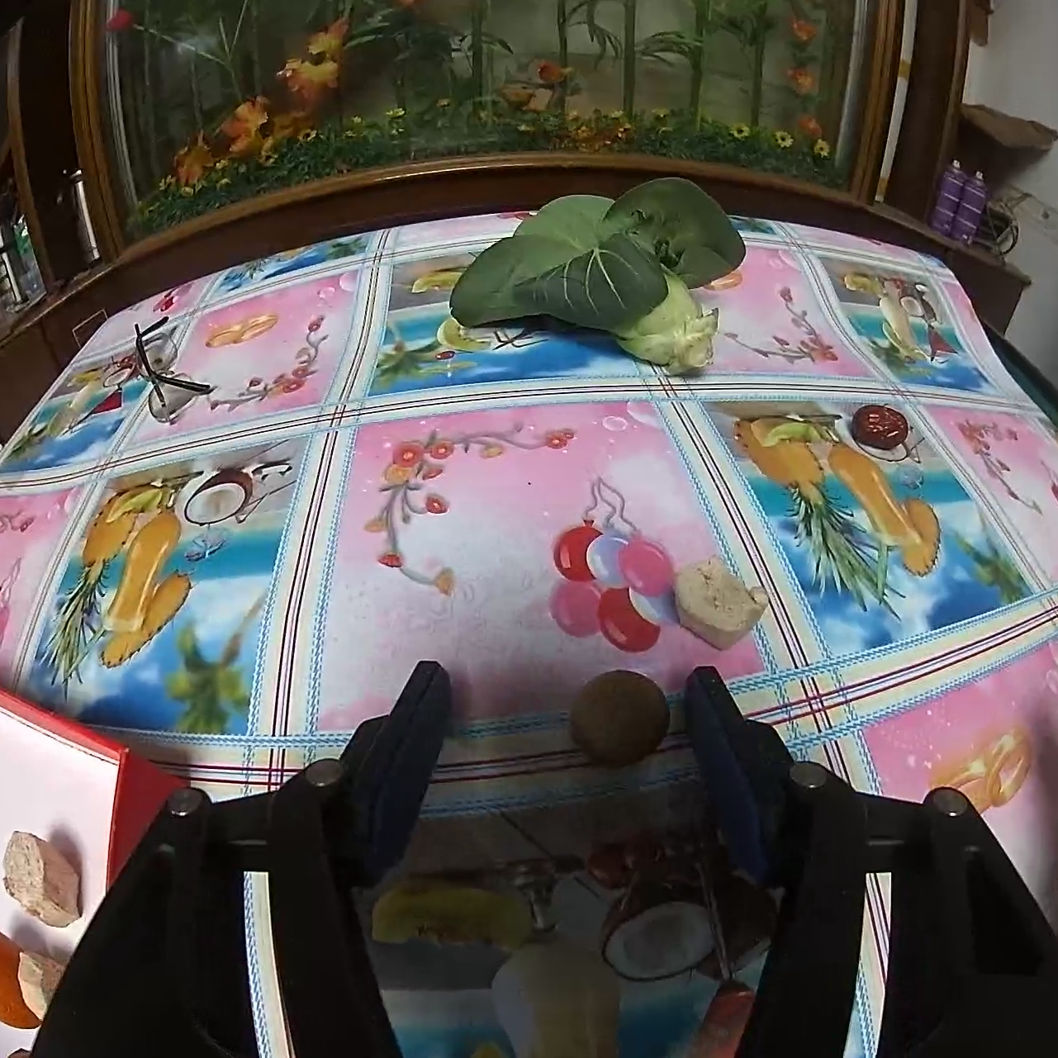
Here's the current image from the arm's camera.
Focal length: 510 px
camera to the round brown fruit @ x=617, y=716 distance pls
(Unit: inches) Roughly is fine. 4 in
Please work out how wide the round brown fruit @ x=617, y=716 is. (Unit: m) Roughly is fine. 0.02 m
